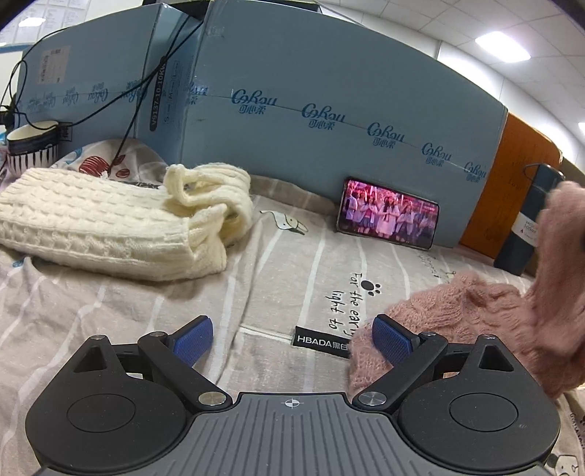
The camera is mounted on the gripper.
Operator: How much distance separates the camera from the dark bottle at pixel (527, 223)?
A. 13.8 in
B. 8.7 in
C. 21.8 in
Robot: A
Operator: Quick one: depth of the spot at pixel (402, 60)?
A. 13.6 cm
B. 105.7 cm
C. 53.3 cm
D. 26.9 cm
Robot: D
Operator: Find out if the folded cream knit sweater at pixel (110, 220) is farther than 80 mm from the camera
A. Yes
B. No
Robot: A
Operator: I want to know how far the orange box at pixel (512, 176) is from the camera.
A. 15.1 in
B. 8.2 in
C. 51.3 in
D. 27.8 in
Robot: A
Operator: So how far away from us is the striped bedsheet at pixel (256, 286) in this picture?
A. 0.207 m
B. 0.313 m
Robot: A
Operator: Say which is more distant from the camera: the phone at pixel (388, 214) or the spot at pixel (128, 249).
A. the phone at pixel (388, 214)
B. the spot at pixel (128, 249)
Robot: A
